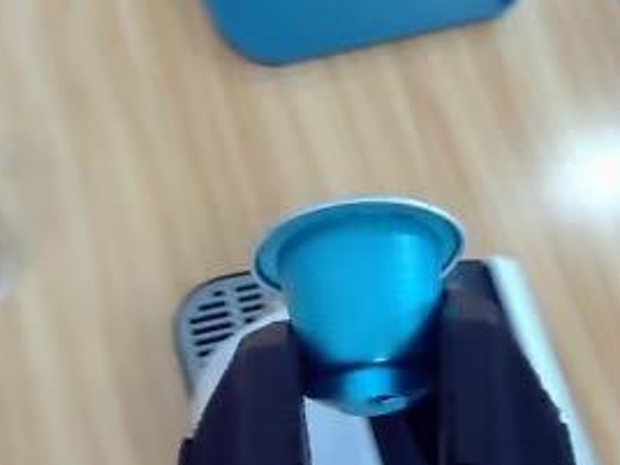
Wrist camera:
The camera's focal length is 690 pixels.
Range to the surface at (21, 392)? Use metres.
0.347

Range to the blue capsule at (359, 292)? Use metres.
0.102

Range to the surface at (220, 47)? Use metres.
0.462

